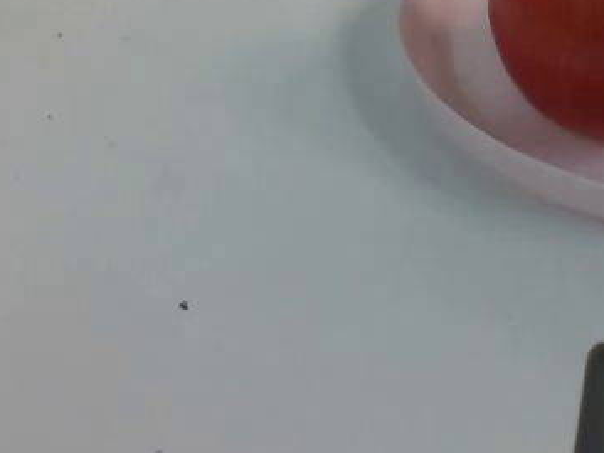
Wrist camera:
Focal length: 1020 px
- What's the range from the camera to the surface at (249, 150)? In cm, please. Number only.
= 34
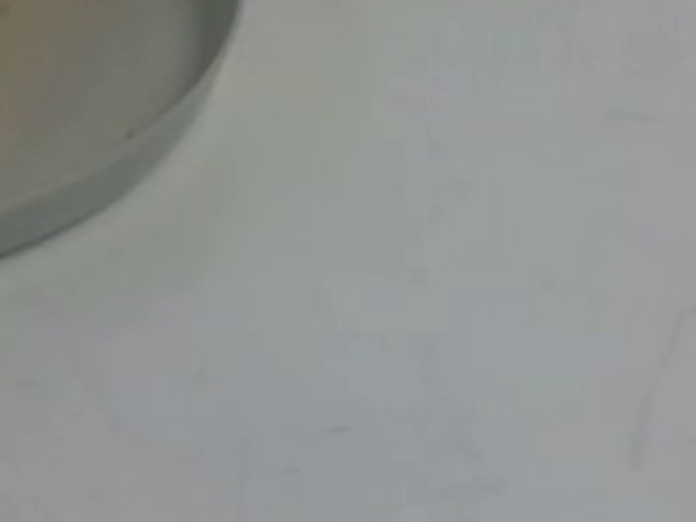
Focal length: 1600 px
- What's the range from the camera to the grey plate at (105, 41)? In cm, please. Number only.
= 29
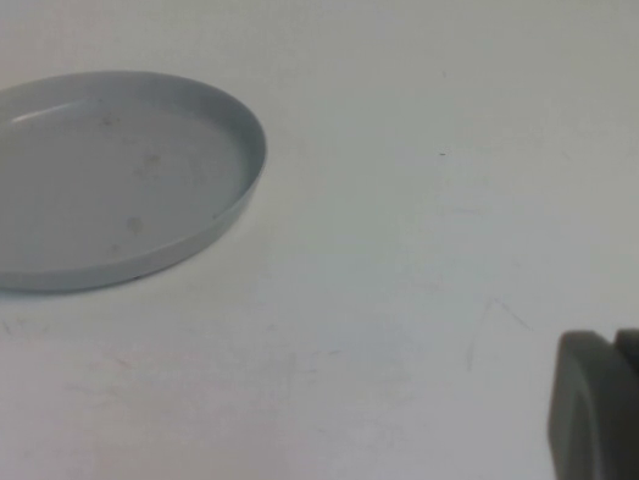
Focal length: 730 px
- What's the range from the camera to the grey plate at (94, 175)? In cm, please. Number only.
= 36
